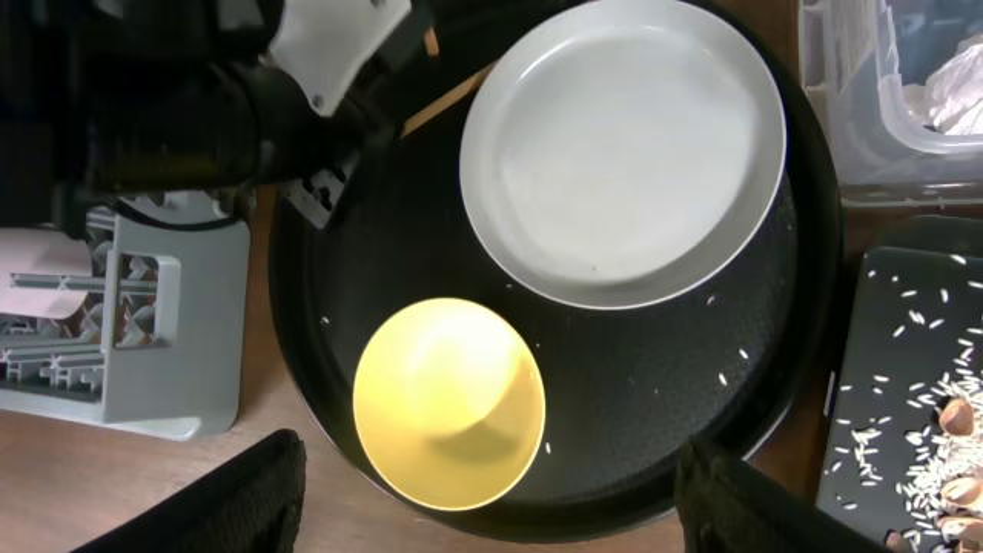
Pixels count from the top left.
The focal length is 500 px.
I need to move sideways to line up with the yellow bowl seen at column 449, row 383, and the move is 2.6 cm to the left.
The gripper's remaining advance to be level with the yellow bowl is 19.4 cm.
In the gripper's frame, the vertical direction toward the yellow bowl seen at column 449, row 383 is down.
